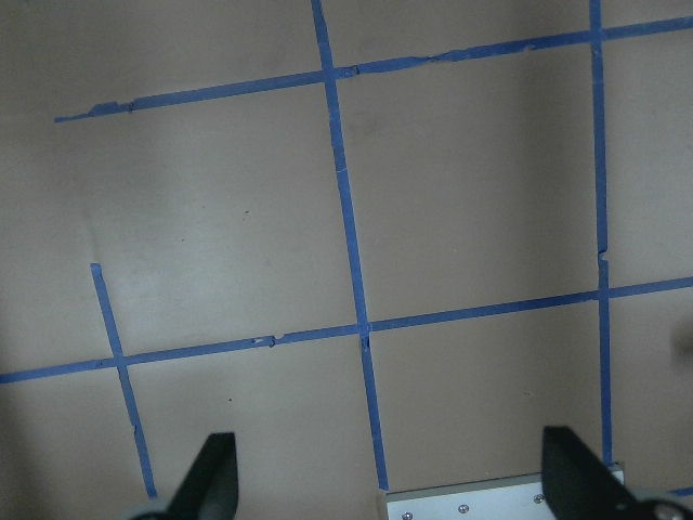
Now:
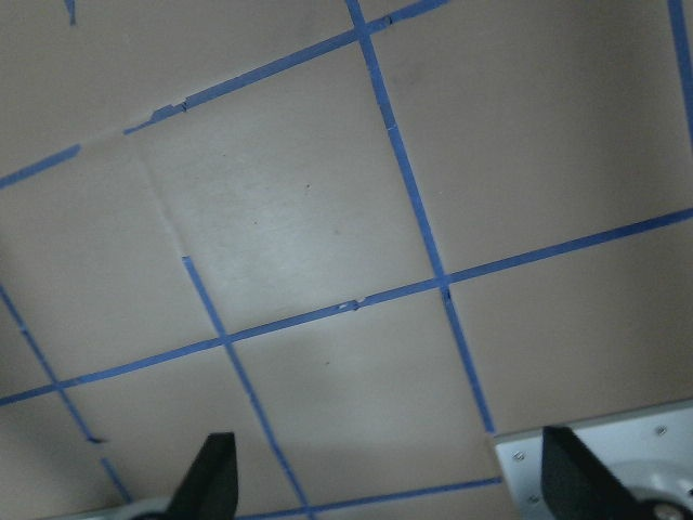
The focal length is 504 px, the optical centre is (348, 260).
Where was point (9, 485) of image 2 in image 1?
out of view
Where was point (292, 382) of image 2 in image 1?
[187, 417]
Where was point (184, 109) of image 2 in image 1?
[130, 110]
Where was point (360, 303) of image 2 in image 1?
[277, 340]
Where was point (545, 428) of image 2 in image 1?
[436, 488]
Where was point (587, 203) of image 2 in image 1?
[504, 274]
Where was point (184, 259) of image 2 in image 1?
[93, 266]
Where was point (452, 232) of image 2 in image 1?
[380, 281]
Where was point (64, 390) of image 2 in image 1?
out of view
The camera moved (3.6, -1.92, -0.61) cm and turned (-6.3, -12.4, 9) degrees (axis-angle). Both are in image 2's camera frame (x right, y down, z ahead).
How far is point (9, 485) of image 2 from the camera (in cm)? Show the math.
Same point in image 1: out of view, so can't triangulate
Estimated depth ≈ 69.4 cm
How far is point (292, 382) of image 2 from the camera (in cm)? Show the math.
Same point in image 1: (187, 417)
Lens distortion: small
Corrected for the turn = (187, 417) rotated by (6.3, 12.4, -9) degrees = (324, 367)
Disparity in x = 324 - 292 = 32 px
Pixels from centre = 324 - 348 = -24 px
Depth = (focal length · move right - pixels from centre · move ahead) / disparity = (504 · 3.6 - (-24) · (-0.61)) / 32 = (1814.4 - 14.64) / 32 = 1799.76 / 32 = 56.2 cm
